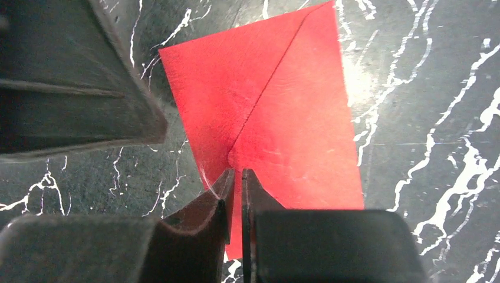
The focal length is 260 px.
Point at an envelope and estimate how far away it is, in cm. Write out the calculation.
Position in the image: (256, 76)
Edge pixels: (191, 148), (346, 104)
Apparent size = √((346 - 191)² + (148 - 104)²) = 161 px
Real size ≈ 10.8 cm
Depth = focal length × real size / apparent size = 260 × 10.8 / 161 = 17.4 cm
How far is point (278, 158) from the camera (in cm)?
17.8
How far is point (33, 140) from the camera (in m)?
0.084
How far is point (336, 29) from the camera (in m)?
0.153
